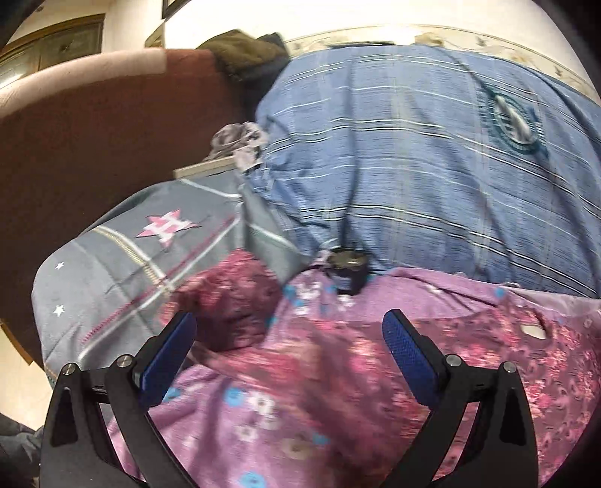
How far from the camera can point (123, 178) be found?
0.391 meters

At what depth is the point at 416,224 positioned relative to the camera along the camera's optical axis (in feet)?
1.058

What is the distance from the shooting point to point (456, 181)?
0.902 feet

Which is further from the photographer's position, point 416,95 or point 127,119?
point 127,119

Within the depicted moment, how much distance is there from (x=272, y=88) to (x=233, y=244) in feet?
1.383

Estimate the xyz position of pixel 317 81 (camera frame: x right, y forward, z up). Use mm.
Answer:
(57, 390, 341)

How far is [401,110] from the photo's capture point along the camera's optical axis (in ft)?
1.000

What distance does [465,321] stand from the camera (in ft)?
0.807

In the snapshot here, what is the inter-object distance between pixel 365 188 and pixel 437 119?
177 mm

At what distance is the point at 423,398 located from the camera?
0.204 ft

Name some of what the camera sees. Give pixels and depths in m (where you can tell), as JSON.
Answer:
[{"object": "grey bedding", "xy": [150, 240]}, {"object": "round teal-and-white emblem", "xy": [515, 124]}, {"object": "olive-green garment", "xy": [240, 53], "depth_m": 0.475}, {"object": "crumpled grey cloth", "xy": [235, 137], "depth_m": 0.564}, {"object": "pink star", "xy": [165, 227]}, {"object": "dark red headboard", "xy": [94, 131]}]

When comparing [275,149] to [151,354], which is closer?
[151,354]

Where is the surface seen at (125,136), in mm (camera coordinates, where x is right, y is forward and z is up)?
(-350, 358, 232)

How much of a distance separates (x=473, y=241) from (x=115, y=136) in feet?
2.234

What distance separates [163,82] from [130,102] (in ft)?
0.310

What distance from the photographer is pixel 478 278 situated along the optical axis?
0.871 feet

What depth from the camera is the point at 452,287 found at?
0.955ft

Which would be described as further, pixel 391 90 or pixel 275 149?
pixel 275 149
